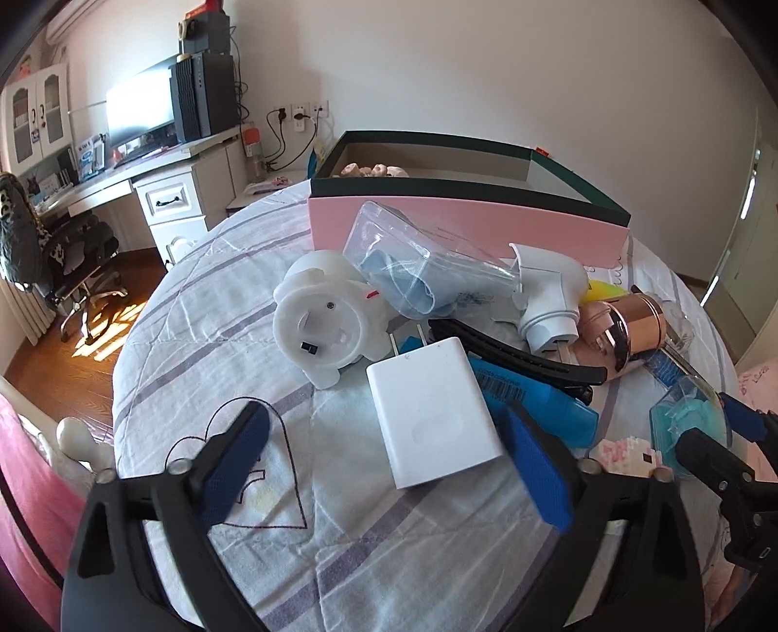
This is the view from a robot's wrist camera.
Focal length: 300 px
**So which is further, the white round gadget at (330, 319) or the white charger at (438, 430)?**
white round gadget

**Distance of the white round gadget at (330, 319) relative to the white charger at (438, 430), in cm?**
5.9

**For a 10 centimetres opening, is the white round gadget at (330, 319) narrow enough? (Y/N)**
Y.

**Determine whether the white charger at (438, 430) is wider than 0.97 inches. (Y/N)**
Y.

